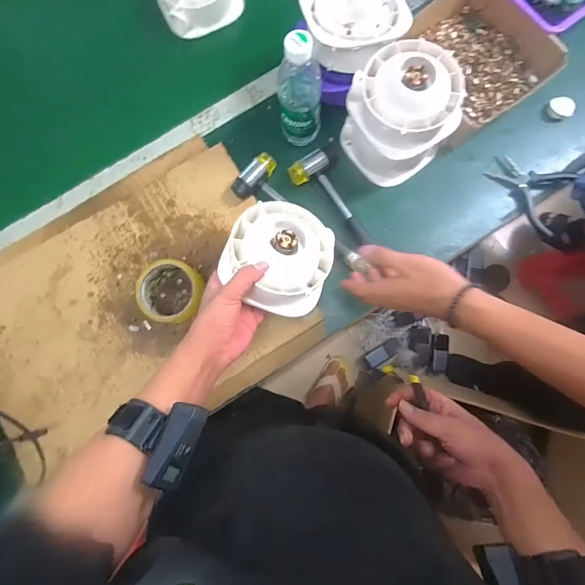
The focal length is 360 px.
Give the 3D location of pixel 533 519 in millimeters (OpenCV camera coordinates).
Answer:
(238, 224, 359)

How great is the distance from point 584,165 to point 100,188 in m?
0.768

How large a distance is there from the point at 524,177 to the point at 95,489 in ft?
2.204

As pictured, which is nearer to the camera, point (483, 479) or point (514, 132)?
point (483, 479)

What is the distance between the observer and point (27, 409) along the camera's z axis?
21.82 inches

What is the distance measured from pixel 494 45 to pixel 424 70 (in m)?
0.266

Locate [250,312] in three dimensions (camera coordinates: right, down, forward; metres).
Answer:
(-0.053, 0.025, 0.463)

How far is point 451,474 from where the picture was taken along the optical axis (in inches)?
16.10

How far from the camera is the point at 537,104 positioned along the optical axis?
58.7 centimetres

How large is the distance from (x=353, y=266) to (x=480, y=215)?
228mm

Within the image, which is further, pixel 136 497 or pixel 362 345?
pixel 362 345

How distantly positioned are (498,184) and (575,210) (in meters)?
0.817

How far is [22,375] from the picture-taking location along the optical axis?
0.561 meters

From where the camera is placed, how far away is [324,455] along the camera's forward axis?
0.401 meters

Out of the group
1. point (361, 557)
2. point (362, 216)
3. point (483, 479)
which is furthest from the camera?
point (362, 216)

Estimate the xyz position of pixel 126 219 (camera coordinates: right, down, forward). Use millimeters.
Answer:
(-268, -118, 587)

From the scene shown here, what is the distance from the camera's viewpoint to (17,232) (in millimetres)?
592

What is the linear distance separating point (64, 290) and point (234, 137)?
1.196ft

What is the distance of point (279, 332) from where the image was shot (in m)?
0.540

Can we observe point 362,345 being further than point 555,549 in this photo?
Yes

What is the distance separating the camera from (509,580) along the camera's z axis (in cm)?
32.8

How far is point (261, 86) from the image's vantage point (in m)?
0.621

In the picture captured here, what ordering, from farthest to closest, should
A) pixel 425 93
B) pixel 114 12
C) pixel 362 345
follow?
1. pixel 362 345
2. pixel 114 12
3. pixel 425 93
